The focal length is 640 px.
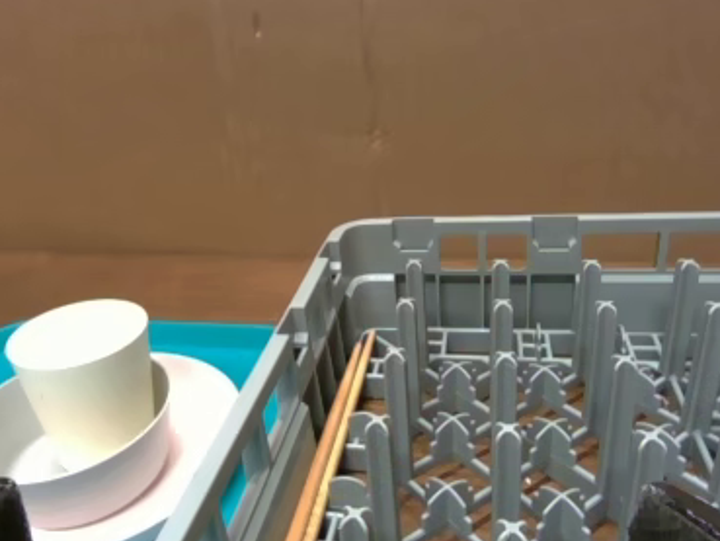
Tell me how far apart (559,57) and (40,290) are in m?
0.548

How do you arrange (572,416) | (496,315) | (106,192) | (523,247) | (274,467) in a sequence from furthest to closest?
(106,192) > (523,247) > (496,315) > (572,416) > (274,467)

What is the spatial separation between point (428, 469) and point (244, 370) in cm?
17.4

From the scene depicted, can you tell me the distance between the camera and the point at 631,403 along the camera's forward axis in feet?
1.004

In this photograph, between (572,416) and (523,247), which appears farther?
(523,247)

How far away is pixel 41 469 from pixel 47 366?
96 mm

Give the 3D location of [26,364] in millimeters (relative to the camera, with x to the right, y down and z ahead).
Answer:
(-174, 49, 320)

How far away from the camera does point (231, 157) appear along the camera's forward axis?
63.9 centimetres

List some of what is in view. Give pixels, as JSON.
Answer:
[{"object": "wider pale cup", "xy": [79, 471]}]

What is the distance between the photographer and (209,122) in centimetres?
62.9

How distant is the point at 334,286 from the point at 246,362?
0.105 m

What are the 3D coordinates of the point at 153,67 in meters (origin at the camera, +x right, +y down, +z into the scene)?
(-0.204, -0.200, 0.616)

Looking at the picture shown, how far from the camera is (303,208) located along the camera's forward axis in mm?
646

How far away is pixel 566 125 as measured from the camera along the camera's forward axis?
55.6cm

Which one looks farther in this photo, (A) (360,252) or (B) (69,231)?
(B) (69,231)

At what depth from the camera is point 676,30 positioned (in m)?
0.508

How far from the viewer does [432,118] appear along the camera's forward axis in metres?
0.579

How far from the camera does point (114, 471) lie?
0.317 meters
